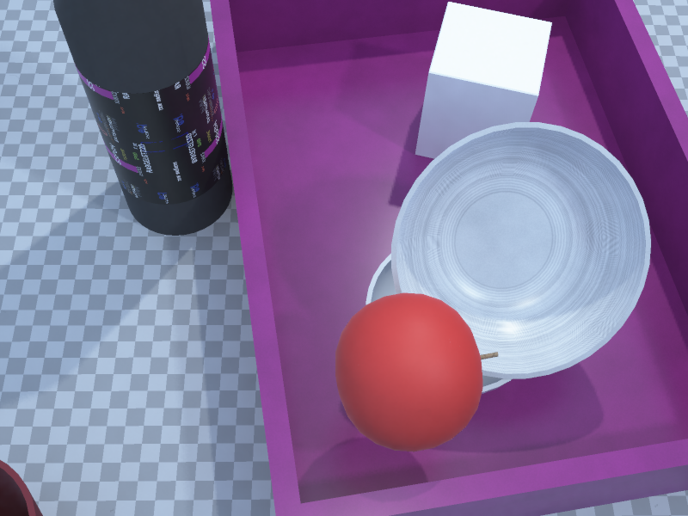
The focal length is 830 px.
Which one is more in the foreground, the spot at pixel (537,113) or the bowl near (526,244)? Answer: the bowl near (526,244)
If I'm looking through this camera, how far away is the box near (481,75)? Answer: 0.536 m
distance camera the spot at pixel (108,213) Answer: 0.587 m
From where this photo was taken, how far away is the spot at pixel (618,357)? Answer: 0.539 m
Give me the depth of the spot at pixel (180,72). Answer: 0.449 m
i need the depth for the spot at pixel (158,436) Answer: 0.509 m
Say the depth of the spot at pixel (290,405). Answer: 0.518 m
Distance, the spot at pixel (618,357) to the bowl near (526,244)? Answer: 0.102 m
